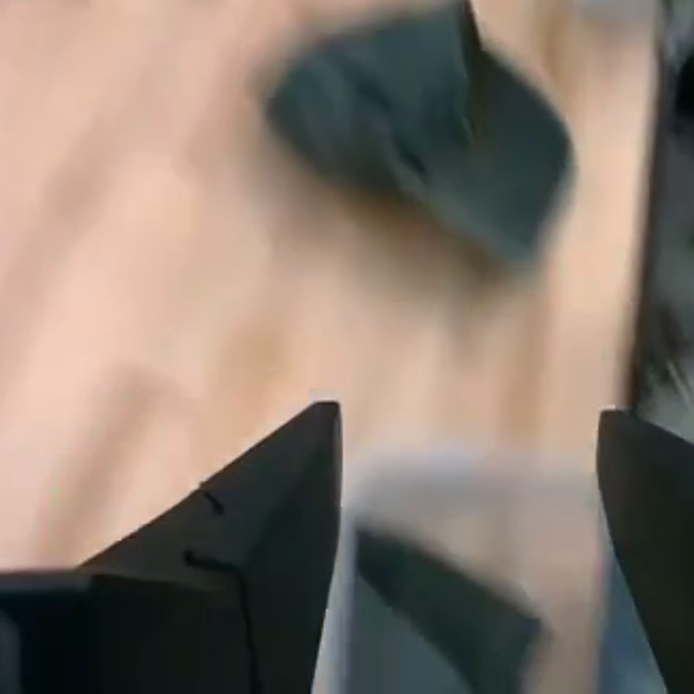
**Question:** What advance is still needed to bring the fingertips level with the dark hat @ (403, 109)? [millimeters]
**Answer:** 383

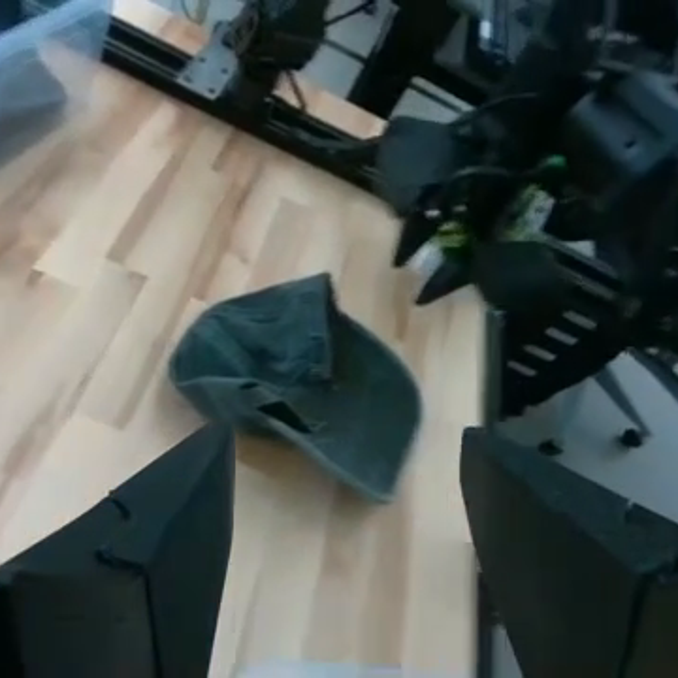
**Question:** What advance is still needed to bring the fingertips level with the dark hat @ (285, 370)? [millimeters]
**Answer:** 379

